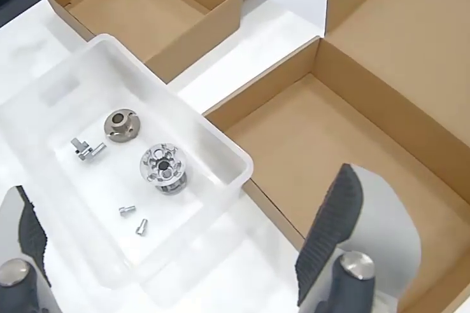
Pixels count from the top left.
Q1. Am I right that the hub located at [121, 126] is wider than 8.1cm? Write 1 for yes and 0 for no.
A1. 0

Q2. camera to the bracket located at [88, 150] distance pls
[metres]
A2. approximately 0.445m

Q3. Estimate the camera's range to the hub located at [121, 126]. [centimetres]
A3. approximately 44.8cm

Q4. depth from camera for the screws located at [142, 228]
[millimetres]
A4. approximately 399mm

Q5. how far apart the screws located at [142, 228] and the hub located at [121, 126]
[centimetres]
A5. approximately 15.0cm

